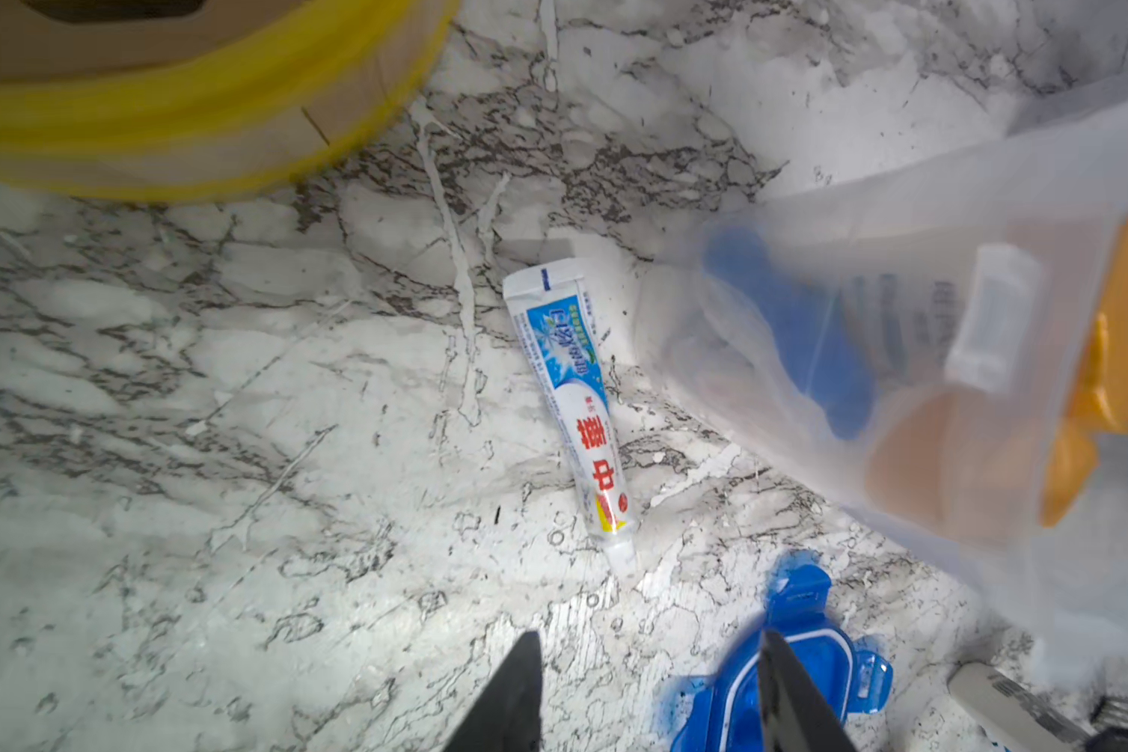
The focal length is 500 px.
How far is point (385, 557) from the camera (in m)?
0.157
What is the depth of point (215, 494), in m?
0.136
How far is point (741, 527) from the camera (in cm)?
21.2
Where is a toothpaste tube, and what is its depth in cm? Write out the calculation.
Pixel: (546, 295)
Opposite edges: (542, 266), (595, 538)
Size in pixels = √((595 − 542)² + (538 − 266)²) = 277 px
Physical size ≈ 9.2 cm
Distance from the camera = focal length × physical size / size in pixels = 500 × 9.2 / 277 = 16.6 cm
